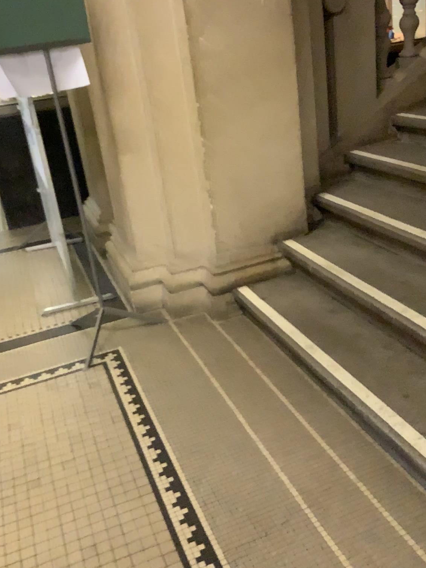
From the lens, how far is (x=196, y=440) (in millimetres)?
2277

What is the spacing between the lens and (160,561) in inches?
70.5

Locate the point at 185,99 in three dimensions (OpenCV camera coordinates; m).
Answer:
(-0.13, -0.89, 2.90)

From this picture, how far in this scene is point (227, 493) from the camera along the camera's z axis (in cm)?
200

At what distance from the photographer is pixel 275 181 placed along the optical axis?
3106 millimetres

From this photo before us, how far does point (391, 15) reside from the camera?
3.52 metres

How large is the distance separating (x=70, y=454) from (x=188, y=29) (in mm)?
1901

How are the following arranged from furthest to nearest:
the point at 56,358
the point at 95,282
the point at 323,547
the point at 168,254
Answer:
the point at 95,282
the point at 168,254
the point at 56,358
the point at 323,547

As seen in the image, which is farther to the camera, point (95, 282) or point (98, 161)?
point (98, 161)

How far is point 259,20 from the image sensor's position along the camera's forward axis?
276cm

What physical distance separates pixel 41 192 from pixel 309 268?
1.44 m

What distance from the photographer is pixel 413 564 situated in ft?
5.51

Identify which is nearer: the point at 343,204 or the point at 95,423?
the point at 95,423

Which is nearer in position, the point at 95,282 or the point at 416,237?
the point at 416,237

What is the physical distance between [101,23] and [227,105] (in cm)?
76

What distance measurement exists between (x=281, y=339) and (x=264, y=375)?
18 cm

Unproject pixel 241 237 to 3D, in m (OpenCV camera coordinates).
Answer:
(0.15, -0.24, 3.13)

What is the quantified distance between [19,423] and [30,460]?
0.87 ft

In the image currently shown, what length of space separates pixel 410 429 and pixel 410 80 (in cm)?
242

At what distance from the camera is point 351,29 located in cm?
335

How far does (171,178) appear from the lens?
10.1 ft

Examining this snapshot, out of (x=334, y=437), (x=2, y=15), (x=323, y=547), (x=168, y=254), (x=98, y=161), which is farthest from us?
(x=98, y=161)

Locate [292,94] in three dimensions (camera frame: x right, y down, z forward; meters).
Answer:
(0.40, -0.95, 2.98)
